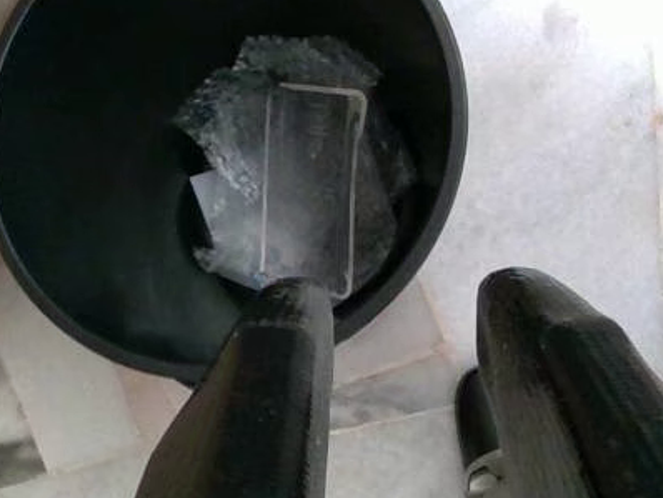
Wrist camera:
Depth reading at the point at [47, 270]? Report lengths in inches. Answer in JSON.
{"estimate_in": 15.1}
Depth reading at the point at [75, 285]? Report lengths in inches. Answer in JSON.
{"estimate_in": 15.8}
Depth reading at the point at [325, 80]? Report lengths in inches. Answer in JSON.
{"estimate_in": 20.7}
Depth reading at the point at [299, 273]? Report lengths in inches. Answer in JSON.
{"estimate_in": 21.8}
Depth reading at the point at [412, 370]? Report lengths in inches. Answer in JSON.
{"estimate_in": 23.7}
